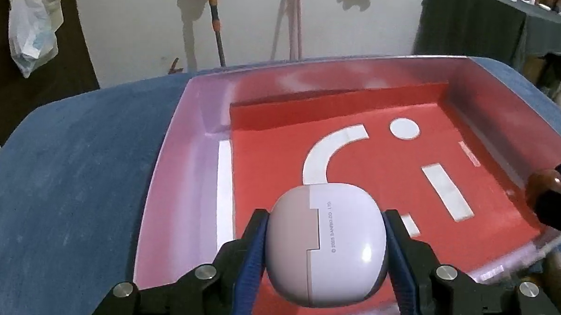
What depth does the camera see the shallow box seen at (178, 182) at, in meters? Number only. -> 0.195
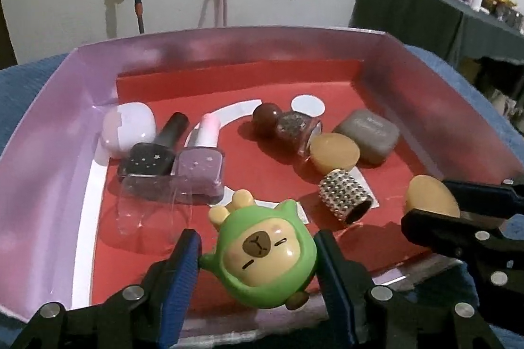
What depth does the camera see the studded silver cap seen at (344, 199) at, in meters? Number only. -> 0.170
